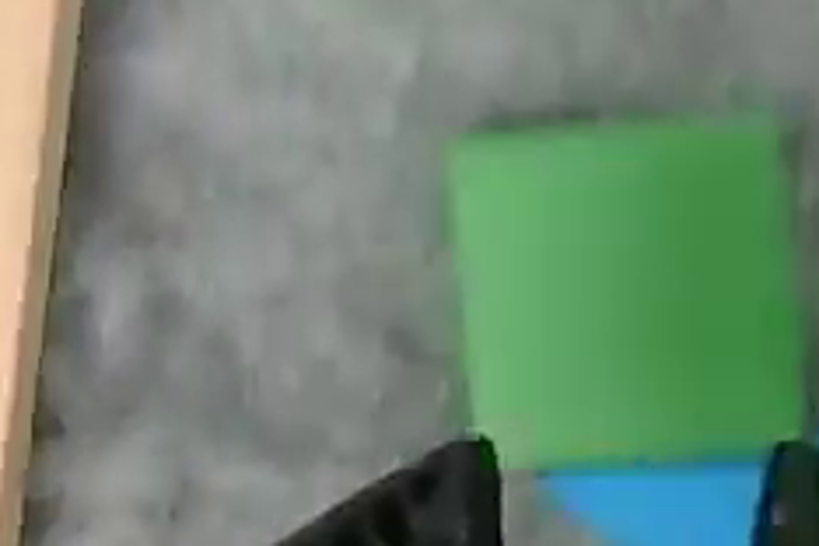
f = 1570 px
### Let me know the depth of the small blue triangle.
Roughly 17.1 cm

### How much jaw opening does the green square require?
Roughly 3.6 cm

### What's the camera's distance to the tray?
Roughly 16.3 cm

